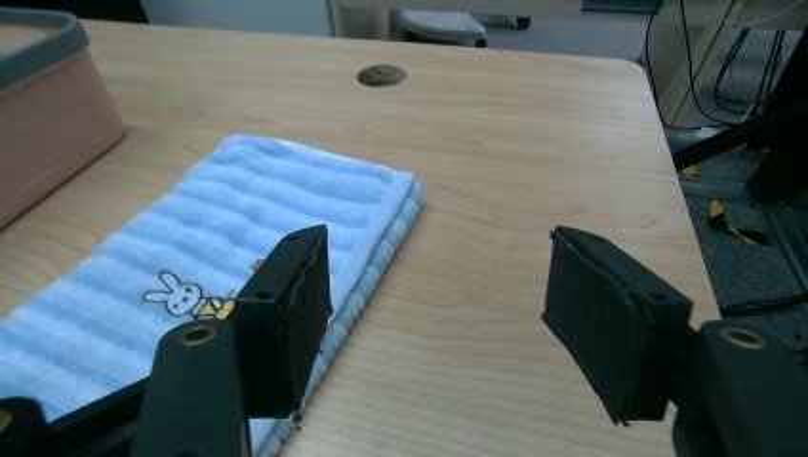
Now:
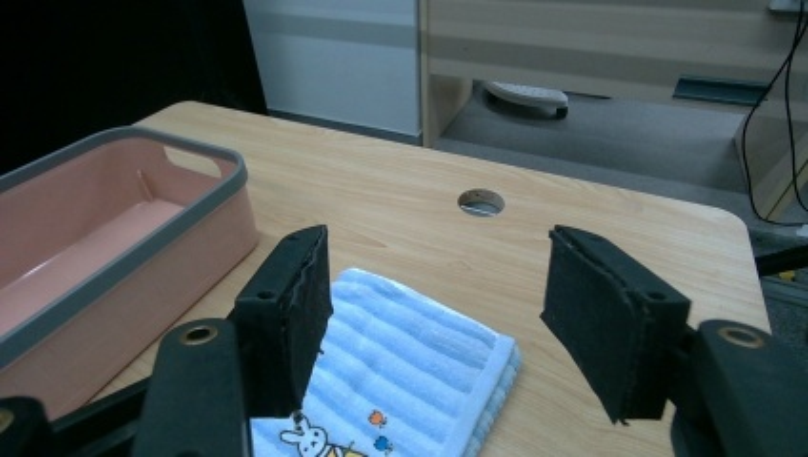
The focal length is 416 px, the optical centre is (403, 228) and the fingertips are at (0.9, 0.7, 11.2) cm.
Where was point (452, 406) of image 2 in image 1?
[346, 243]
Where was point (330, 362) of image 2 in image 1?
[205, 220]
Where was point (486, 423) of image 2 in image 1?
[385, 252]
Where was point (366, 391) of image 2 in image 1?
[249, 243]
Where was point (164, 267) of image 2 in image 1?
out of view
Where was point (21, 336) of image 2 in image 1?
out of view
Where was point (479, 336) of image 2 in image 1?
[374, 174]
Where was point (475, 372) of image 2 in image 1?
[371, 207]
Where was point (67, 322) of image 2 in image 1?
out of view
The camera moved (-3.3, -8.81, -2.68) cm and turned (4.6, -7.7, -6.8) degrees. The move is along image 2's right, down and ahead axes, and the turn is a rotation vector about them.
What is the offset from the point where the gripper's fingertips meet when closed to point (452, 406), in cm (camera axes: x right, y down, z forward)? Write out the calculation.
In image 1: (346, 243)
Lens distortion: small
With the camera's turn undone = (346, 243) rotated by (-4.6, 7.7, 6.8) degrees = (399, 273)
Shift in y = 273 - 406 = -133 px
Pixels from centre = 273 - 228 = 45 px
Depth = (focal length × move down - pixels from centre × move ahead) / shift = (416 × (-8.81) - 45 × (-2.68)) / (-133) = (-3664.96 - (-120.6)) / (-133) = -3544.36 / (-133) = 26.6 cm
Right of the camera = (x - centre x) × depth / focal length = (452 - 403) × 26.6 / 416 = 3.1 cm
Down from the camera = (y - centre y) × depth / focal length = (406 - 228) × 26.6 / 416 = 11.4 cm
Offset = (right, down, depth) - fingertips = (3.1, 11.4, 26.6) - (0.9, 0.7, 11.2) = (2.2, 10.7, 15.4) cm
Is that point where the fingertips would close? no
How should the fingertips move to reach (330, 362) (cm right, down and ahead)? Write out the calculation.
In image 1: (205, 220)
Lens distortion: small
With the camera's turn undone = (205, 220) rotated by (-4.6, 7.7, 6.8) degrees = (270, 234)
Shift in y = 234 - 362 = -128 px
Pixels from centre = 234 - 228 = 6 px
Depth = (focal length × move down - pixels from centre × move ahead) / shift = (416 × (-8.81) - 6 × (-2.68)) / (-128) = (-3664.96 - (-16.08)) / (-128) = -3648.88 / (-128) = 28.5 cm
Right of the camera ≈ -5.0 cm
Down from the camera ≈ 9.3 cm
Offset = (right, down, depth) - fingertips = (-5.0, 9.3, 28.5) - (0.9, 0.7, 11.2) = (-5.9, 8.6, 17.3) cm
Is that point where the fingertips would close? no
